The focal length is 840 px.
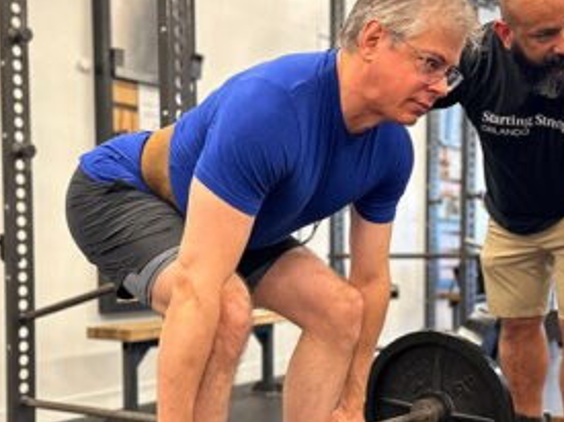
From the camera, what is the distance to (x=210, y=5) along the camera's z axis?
12.5 ft

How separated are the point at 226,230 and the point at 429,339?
94 centimetres

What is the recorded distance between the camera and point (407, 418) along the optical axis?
1811 millimetres

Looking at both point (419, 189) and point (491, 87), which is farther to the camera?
point (419, 189)

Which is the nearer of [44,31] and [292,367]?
[292,367]

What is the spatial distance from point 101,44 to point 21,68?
66 cm

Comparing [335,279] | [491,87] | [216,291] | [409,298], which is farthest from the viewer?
[409,298]

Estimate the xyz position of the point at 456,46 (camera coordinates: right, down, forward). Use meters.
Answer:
(0.26, -0.24, 1.27)

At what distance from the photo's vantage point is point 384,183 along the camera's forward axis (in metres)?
1.53

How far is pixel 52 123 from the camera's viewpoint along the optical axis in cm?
309

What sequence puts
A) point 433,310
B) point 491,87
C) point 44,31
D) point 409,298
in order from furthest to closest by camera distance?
point 409,298 > point 433,310 > point 44,31 > point 491,87

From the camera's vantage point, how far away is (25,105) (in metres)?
2.59

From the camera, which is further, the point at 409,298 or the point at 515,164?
the point at 409,298

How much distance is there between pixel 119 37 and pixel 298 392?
2122 millimetres

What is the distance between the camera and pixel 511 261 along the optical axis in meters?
2.03

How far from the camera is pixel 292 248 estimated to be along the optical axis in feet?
5.19

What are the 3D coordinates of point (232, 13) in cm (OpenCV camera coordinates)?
(-22, -90, 392)

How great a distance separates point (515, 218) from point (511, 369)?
0.41 metres

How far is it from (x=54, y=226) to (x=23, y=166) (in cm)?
51

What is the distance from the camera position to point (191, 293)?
113 cm

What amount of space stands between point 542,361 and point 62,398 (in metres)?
1.81

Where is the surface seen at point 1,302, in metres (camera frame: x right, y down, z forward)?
(-0.96, 0.31, 2.86)

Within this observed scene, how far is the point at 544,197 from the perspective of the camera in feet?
6.15
